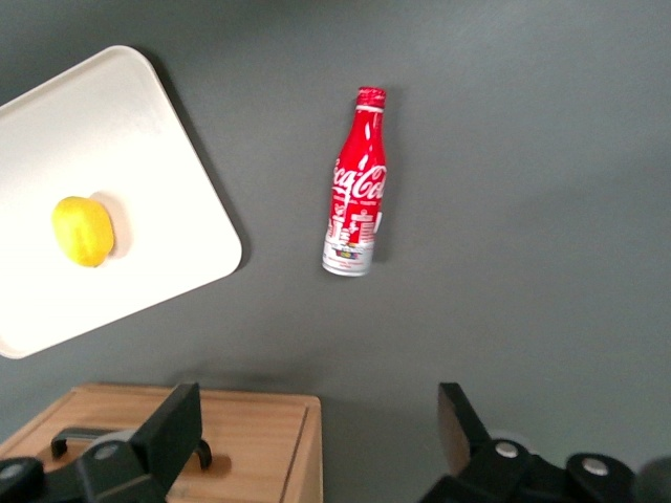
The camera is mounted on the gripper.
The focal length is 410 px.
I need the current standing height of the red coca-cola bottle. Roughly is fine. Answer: 6 cm
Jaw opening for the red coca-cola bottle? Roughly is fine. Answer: 5 cm
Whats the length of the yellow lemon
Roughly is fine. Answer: 8 cm
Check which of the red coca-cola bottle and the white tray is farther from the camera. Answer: the white tray
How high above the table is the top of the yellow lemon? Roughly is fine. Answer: 5 cm
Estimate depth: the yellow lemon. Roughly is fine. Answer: 44 cm
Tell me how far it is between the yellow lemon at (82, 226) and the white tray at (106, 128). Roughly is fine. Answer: 11 cm
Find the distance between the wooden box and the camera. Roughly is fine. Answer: 43 cm
